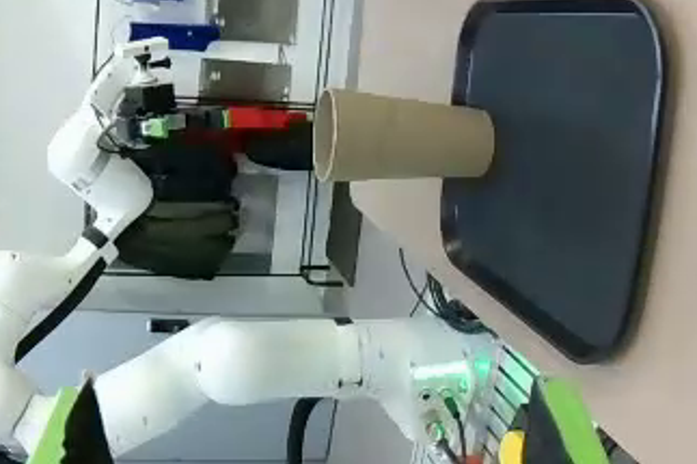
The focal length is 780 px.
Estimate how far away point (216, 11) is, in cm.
426.7
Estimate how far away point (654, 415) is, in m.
0.454
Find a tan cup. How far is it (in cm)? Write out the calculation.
Location: (367, 139)
Endpoints: (313, 134), (493, 134)
Size in the image = 493 - 313 = 180 px
Physical size: about 17.0 cm
Depth = focal length * physical size / size in the image = 780 * 17.0 / 180 = 73.7 cm
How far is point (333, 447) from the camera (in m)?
4.444
